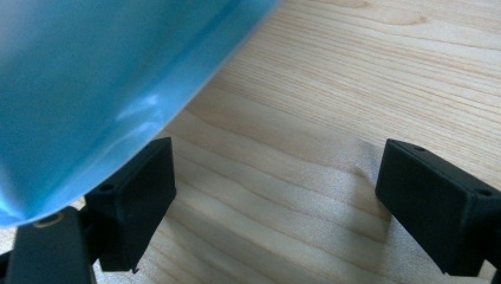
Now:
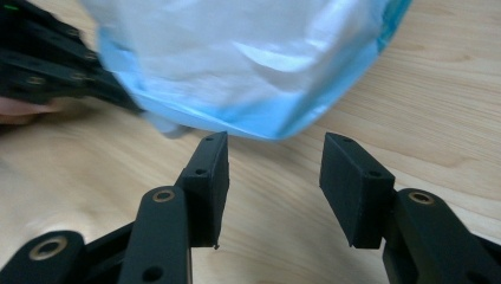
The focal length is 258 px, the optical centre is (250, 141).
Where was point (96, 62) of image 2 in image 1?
out of view
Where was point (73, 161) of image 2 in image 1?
out of view
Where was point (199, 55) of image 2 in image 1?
out of view
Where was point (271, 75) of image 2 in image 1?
out of view
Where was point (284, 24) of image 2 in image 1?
out of view
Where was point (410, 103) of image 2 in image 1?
[354, 86]
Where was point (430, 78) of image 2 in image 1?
[380, 49]
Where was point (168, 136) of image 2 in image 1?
out of view
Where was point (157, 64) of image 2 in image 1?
out of view
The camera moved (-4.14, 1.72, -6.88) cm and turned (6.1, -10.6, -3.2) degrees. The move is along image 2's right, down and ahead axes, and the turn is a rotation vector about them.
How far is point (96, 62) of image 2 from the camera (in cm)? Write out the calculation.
In image 1: out of view, so can't triangulate
Depth ≈ 17.7 cm
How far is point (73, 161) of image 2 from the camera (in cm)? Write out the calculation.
In image 1: out of view, so can't triangulate
Depth ≈ 19.8 cm
